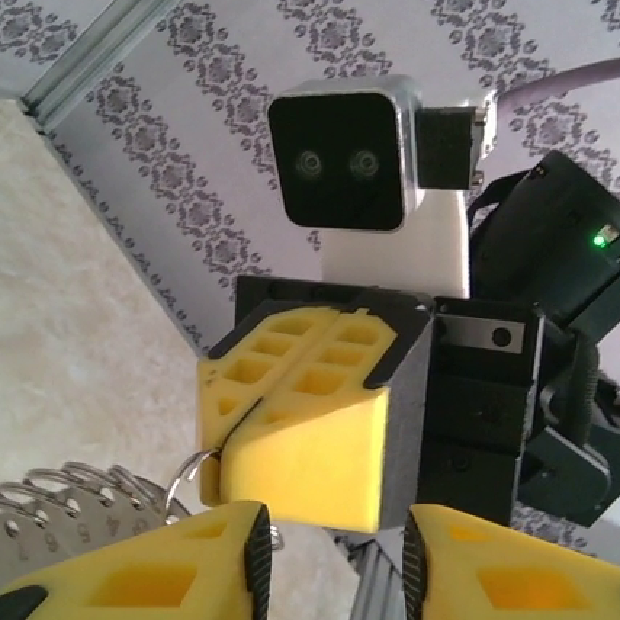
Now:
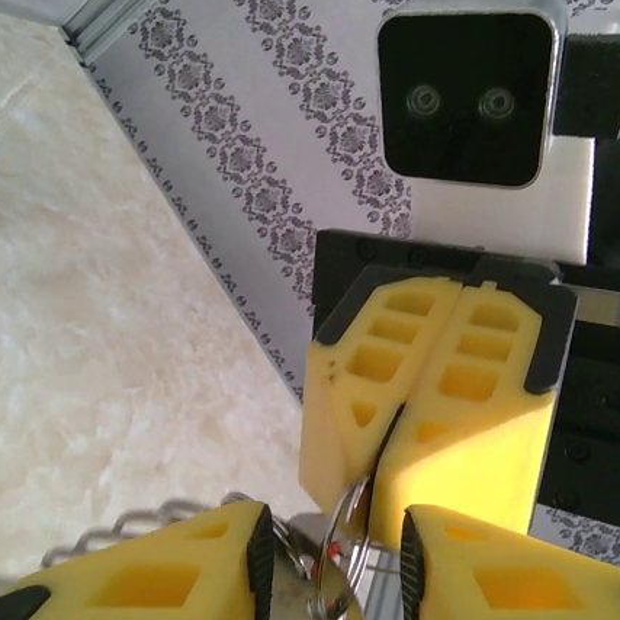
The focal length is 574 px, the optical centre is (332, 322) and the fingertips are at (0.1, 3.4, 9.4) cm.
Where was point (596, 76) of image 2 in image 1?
[443, 140]
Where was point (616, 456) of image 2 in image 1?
[492, 464]
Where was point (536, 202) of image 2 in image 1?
[421, 246]
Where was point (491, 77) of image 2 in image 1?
[357, 143]
